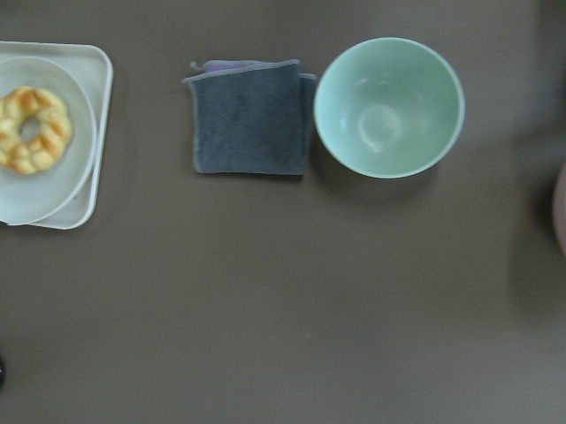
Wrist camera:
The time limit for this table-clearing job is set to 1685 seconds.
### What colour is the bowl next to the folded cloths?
The bowl is pale green.

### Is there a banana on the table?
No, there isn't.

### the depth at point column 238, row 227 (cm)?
44.5 cm

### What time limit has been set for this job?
The time limit is 1685 seconds.

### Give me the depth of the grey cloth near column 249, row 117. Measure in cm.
44.8 cm

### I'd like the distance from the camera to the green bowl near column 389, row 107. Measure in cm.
42.5 cm

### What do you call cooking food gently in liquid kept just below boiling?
Simmering.

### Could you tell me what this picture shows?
A grey-brown surface holds a ring-shaped pastry on a white dish and tray, some folded cloths, and an empty bowl, with other objects partly visible at the edges.

